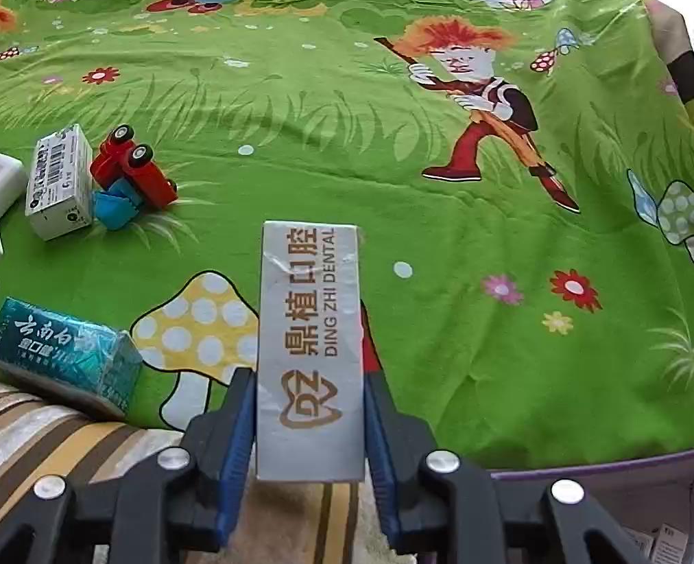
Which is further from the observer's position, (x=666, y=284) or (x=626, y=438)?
(x=666, y=284)

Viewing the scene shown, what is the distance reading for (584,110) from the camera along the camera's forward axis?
277mm

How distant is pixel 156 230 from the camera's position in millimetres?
209

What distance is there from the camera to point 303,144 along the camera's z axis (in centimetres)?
26.1

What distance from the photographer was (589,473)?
157mm

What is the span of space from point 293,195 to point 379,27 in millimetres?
265

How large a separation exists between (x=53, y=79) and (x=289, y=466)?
0.400m

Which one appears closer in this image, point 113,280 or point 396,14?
point 113,280

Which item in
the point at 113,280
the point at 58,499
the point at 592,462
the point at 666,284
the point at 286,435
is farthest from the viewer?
the point at 666,284

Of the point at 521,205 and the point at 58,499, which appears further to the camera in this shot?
the point at 521,205

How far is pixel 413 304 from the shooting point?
203 mm

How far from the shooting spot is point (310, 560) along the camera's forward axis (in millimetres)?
98

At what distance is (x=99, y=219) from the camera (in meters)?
0.196

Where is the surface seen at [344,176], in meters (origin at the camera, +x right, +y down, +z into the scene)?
(-0.001, -0.063, 0.249)

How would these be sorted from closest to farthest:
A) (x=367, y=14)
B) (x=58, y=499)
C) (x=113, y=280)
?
(x=58, y=499) < (x=113, y=280) < (x=367, y=14)

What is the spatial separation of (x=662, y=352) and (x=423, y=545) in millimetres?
216

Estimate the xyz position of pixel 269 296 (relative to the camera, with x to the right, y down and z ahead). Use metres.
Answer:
(-0.023, 0.004, 0.122)

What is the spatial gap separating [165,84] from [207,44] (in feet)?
0.269

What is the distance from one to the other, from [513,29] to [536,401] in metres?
0.392

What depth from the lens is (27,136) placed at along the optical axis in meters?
0.244

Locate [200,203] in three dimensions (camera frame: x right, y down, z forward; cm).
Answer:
(-8.1, -4.4, 22.3)

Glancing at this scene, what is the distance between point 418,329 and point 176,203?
0.148m

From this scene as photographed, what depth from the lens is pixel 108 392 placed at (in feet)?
0.446
